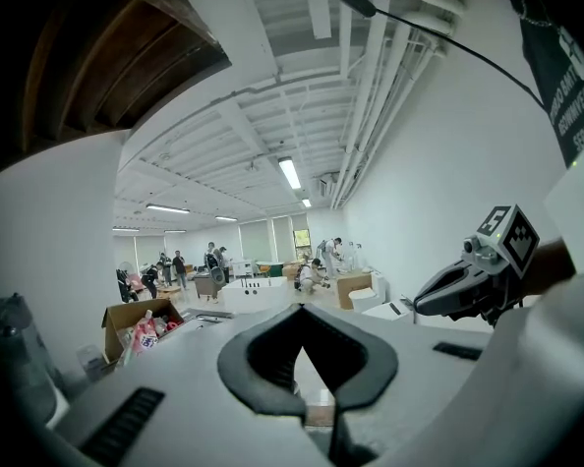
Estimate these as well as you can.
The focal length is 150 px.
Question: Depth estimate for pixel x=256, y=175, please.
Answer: 3.01 metres

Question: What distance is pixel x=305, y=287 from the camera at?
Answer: 3.82 metres

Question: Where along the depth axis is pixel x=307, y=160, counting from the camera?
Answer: 2.66 metres

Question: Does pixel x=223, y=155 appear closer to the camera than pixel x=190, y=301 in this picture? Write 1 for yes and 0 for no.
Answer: 1

